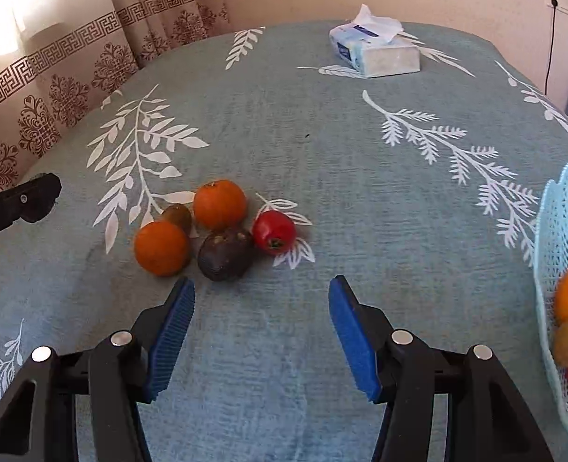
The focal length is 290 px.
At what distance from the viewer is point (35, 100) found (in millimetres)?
310

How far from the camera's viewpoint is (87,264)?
20.8 centimetres

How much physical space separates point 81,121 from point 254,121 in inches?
13.78

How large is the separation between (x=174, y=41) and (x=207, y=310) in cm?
86.9

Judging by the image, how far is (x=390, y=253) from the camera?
179mm

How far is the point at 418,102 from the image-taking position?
282mm

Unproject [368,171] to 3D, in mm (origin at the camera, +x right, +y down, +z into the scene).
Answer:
(71, -48, 229)

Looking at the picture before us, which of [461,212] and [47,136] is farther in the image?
[47,136]

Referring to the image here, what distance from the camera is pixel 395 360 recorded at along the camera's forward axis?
0.243ft

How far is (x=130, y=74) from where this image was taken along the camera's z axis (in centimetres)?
54.4

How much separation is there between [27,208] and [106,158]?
194 millimetres

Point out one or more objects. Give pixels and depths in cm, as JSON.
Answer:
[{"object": "red fruit", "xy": [273, 232], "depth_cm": 18.2}, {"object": "dark purple fruit", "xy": [225, 254], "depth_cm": 17.0}, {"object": "brownish fruit", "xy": [177, 215], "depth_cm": 20.5}]

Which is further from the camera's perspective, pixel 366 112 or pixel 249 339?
pixel 366 112

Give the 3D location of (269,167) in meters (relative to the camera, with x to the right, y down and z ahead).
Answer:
(-0.013, -0.056, 0.252)

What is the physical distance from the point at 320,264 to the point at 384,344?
10.6 cm

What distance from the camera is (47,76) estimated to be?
370 millimetres

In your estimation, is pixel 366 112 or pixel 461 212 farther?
pixel 366 112

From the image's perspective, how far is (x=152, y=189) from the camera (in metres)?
0.258
